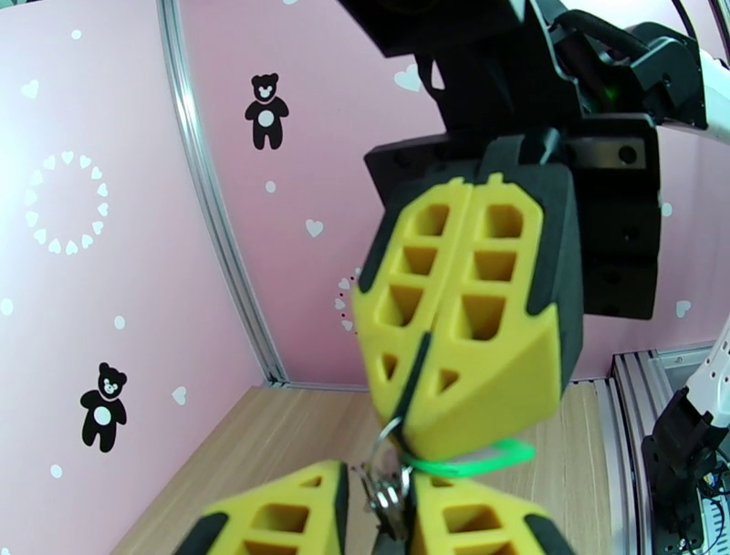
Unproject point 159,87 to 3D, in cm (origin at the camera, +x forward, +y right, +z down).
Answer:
(62.3, -45.9, -42.3)

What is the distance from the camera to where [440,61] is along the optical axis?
0.106 meters

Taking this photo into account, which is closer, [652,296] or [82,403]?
[652,296]

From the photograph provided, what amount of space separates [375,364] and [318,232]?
64.0 cm

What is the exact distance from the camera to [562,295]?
71 millimetres

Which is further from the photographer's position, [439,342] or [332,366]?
[332,366]

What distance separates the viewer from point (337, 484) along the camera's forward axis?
0.247 ft

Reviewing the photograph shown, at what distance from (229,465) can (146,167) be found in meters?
0.573

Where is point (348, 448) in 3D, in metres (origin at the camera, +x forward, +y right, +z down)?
(0.568, -0.043, 0.256)

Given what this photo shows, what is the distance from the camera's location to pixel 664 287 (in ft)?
1.656

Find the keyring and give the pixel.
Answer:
(388, 487)

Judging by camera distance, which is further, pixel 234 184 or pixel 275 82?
pixel 234 184

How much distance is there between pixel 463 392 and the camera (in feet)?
0.227

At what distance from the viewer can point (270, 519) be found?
7.0 centimetres

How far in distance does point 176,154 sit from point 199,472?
0.625m

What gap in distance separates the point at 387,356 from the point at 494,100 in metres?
0.086

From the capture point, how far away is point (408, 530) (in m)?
0.077

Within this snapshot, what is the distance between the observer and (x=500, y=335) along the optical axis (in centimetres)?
7.1
